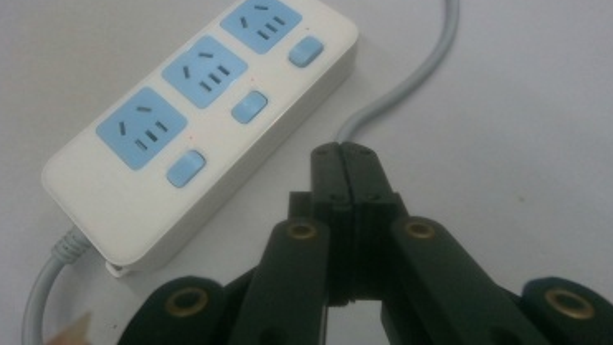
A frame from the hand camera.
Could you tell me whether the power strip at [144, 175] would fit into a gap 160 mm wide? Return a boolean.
true
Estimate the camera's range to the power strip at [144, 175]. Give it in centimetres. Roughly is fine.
around 16 cm
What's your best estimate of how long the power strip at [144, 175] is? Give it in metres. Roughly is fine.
around 0.16 m
